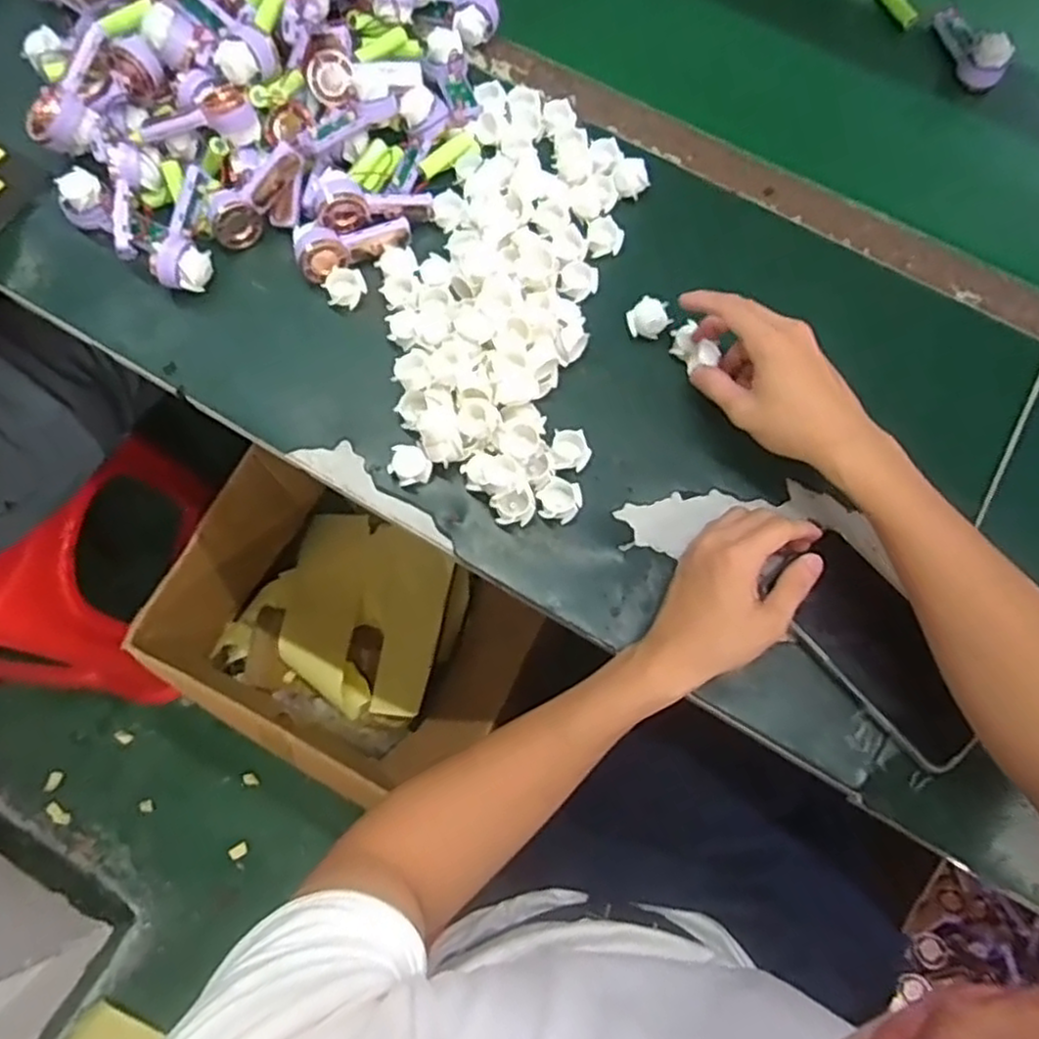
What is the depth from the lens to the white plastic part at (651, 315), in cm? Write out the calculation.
Edges: (625, 319), (672, 320)
True size across the line of sight ≈ 3.6 cm
Apparent size = √((672 - 625)² + (320 - 319)²) = 47 px
Focal length ≈ 720 px
Distance = focal length × true size / apparent size = 720 × 3.6 / 47 = 55.1 cm
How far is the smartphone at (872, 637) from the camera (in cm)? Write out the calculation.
Edges: (817, 581), (972, 747)
True size across the line of sight ≈ 15.9 cm
Apparent size = √((972 - 817)² + (747 - 581)²) = 227 px
Distance = focal length × true size / apparent size = 720 × 15.9 / 227 = 50.4 cm
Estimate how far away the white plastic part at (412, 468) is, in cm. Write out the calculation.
Edges: (387, 465), (433, 465)
True size across the line of sight ≈ 3.4 cm
Apparent size = 433 - 387 = 46 px
Distance = focal length × true size / apparent size = 720 × 3.4 / 46 = 53.2 cm
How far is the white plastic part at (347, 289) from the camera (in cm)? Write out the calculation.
Edges: (321, 286), (367, 286)
True size across the line of sight ≈ 3.6 cm
Apparent size = 367 - 321 = 46 px
Distance = focal length × true size / apparent size = 720 × 3.6 / 46 = 56.3 cm
